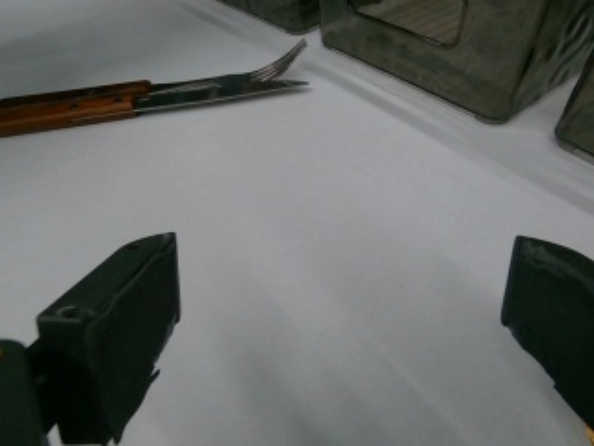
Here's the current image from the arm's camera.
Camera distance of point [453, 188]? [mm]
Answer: Maybe 185 millimeters.
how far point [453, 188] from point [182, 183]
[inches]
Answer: Somewhere around 5.2 inches.
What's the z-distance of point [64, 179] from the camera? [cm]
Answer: Somewhere near 21.6 centimeters.
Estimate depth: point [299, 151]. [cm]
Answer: Approximately 21.3 centimeters.
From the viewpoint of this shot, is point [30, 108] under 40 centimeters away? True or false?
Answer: true
